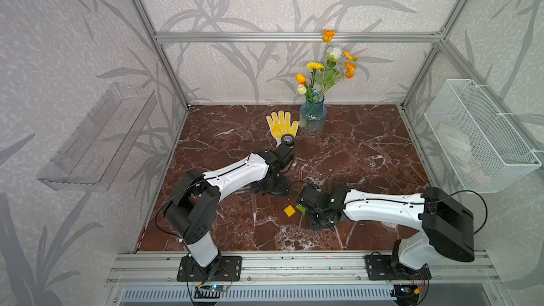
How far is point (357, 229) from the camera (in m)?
0.84
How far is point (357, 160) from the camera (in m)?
1.02
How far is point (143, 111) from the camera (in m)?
0.72
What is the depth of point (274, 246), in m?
0.80
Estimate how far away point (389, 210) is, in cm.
49.6
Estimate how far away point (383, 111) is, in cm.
121.1
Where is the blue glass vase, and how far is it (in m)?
(312, 114), 1.040 m
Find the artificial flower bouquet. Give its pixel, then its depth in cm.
(322, 78), 96.8 cm
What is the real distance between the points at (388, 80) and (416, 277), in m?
0.84
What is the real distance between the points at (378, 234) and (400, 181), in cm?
24.7
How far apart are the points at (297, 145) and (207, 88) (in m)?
0.55
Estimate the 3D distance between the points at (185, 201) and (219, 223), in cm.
40.8
